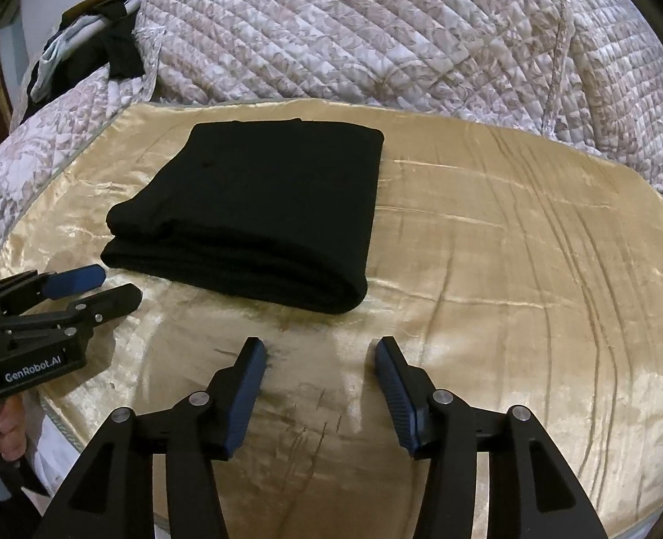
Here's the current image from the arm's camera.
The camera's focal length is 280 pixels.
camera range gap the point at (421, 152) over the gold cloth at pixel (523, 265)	0.099 m
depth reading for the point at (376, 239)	0.168 m
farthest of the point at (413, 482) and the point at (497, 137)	the point at (497, 137)
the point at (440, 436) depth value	0.062 m
